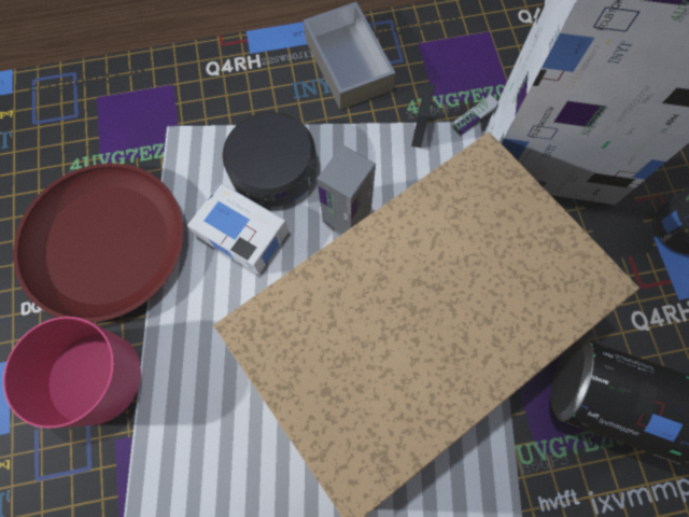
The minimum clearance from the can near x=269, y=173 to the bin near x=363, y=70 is 4.9 centimeters.
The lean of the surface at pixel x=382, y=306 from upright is 90°.
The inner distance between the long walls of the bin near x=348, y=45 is 5.1 centimeters.
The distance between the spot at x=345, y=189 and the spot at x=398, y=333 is 11.7 centimeters.
